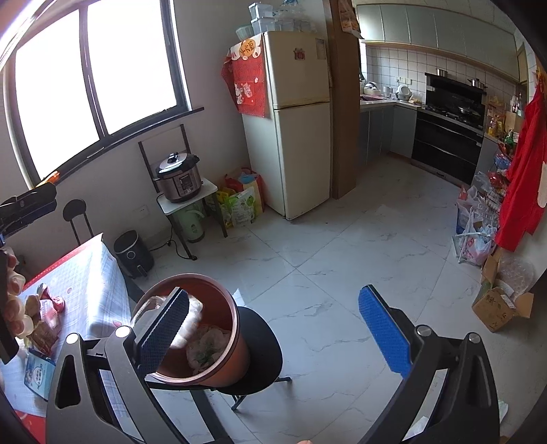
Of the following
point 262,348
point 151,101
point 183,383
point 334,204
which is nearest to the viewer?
point 183,383

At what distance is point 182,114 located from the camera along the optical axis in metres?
1.268

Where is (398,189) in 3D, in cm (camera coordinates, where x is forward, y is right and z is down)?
(185.0, 128.6, -39.0)

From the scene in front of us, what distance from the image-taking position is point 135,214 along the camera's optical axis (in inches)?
55.06

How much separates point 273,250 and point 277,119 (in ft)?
2.808

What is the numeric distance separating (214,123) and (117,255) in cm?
123.5

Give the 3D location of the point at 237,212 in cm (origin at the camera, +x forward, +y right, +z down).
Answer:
(158.7, -26.2, -11.4)

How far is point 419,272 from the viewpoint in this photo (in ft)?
3.664

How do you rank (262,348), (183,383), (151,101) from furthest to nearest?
(151,101)
(262,348)
(183,383)

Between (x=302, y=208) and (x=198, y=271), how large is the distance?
0.903m

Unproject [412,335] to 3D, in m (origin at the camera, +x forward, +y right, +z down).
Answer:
(0.062, 0.056, 0.043)

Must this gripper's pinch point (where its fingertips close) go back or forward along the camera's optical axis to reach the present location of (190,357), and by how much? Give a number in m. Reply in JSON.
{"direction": "forward", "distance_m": 0.333}

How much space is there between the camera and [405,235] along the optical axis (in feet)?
4.513

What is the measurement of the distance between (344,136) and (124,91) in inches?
68.04

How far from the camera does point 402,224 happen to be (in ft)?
4.813

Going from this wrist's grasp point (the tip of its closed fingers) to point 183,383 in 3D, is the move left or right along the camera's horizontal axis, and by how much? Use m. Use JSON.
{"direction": "left", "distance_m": 0.156}

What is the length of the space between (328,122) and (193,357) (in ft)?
5.076

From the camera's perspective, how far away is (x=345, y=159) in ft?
5.306

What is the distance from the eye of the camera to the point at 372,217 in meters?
1.571

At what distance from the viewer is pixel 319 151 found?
4.718ft

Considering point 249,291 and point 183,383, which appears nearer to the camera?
point 183,383

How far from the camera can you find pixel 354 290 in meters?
1.114

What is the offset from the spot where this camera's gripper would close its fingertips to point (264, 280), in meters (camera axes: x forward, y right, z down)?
(1.126, -0.047, 0.288)

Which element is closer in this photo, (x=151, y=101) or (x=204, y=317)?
(x=204, y=317)

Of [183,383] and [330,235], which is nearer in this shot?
[183,383]

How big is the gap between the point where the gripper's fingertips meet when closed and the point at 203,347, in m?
0.500

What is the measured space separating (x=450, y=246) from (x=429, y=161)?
1387mm
